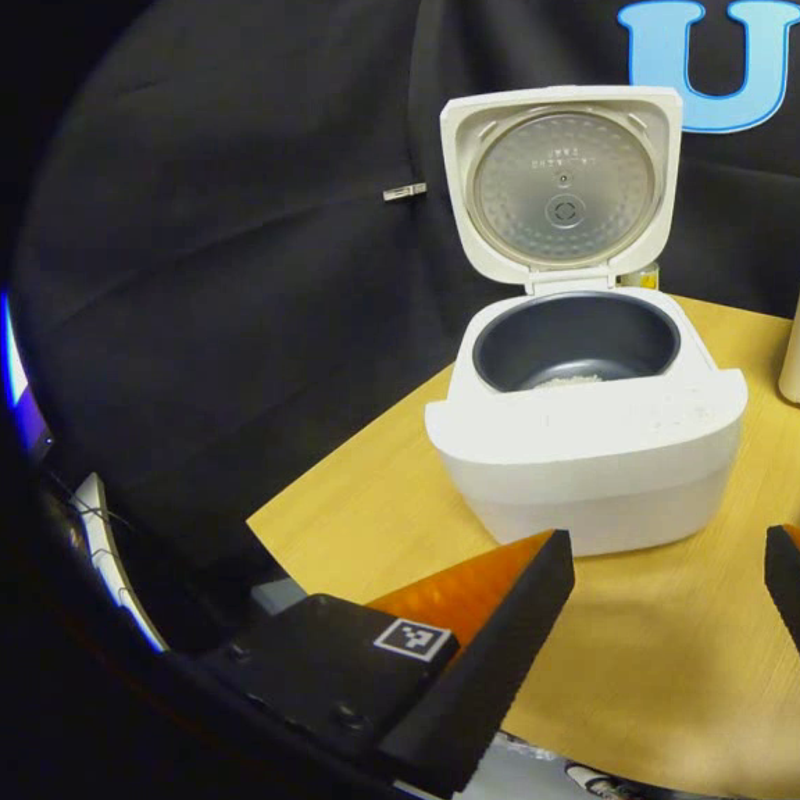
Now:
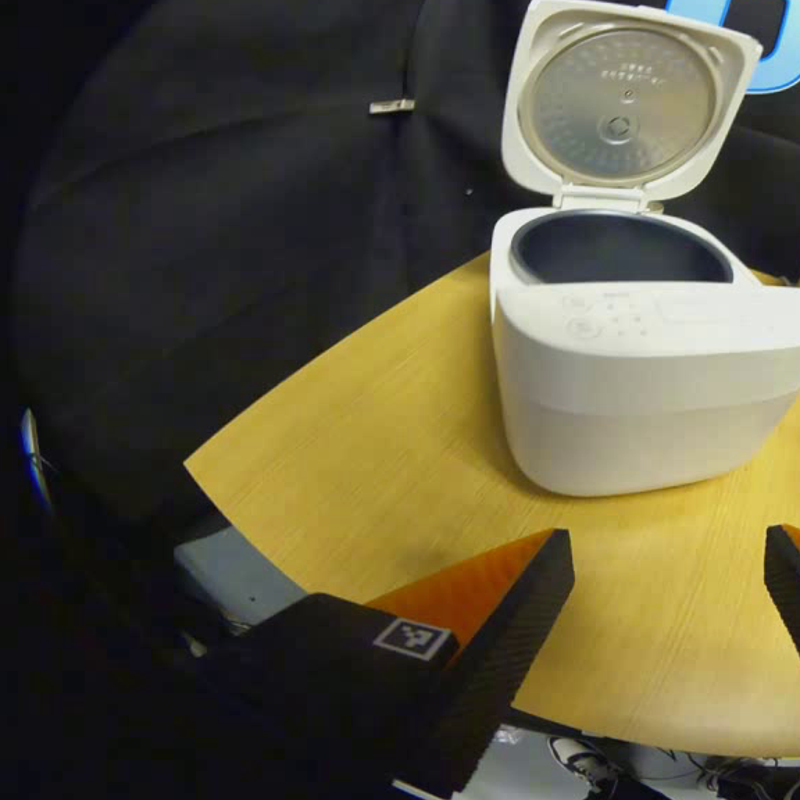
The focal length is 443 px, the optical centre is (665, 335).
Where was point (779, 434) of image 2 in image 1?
[762, 494]
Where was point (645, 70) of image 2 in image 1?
[571, 152]
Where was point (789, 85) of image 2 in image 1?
[768, 116]
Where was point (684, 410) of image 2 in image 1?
[589, 499]
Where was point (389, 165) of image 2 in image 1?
[414, 247]
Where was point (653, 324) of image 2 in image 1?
[540, 430]
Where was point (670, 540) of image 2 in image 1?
[627, 600]
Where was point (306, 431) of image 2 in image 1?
[341, 498]
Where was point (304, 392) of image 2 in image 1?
[341, 465]
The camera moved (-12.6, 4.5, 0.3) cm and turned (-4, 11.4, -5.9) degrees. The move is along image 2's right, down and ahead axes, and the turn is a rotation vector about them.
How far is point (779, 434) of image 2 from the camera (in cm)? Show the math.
Match in image 1: (762, 494)
Lens distortion: too large to triangulate
Depth ≈ 44.7 cm
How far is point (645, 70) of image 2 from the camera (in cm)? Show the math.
Match in image 1: (571, 152)
Lens distortion: too large to triangulate
Depth ≈ 35.9 cm
